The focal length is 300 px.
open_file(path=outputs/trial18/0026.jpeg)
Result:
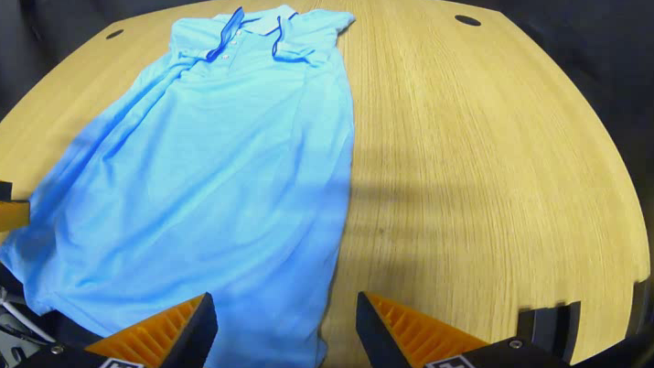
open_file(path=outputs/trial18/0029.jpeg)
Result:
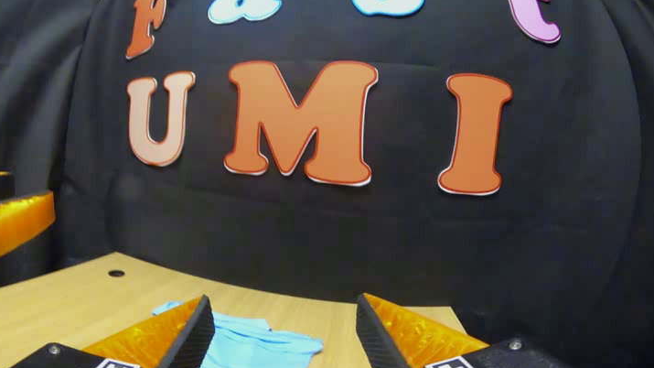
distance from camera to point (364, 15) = 57.9 centimeters.
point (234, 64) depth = 63.7 centimeters.
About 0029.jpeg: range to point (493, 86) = 55.5 centimeters.
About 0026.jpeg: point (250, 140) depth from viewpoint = 25.0 centimeters.
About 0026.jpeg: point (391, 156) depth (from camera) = 23.8 centimeters.
